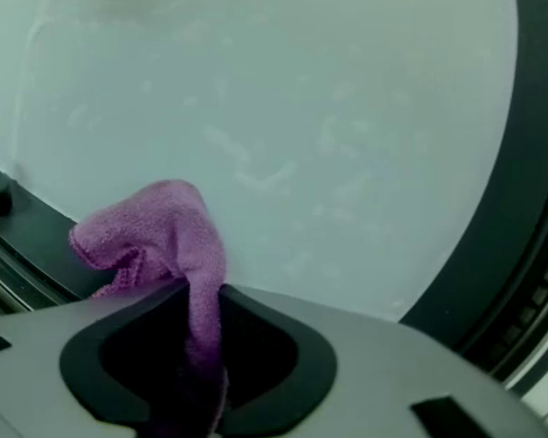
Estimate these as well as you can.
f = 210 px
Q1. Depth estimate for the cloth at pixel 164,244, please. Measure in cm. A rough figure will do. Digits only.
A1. 10

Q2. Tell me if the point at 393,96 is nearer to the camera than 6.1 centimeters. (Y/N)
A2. N.

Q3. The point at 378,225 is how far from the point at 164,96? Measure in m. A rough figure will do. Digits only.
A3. 0.16

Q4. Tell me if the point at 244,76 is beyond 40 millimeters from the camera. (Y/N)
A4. Y.

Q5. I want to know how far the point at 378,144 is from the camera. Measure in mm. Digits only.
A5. 124

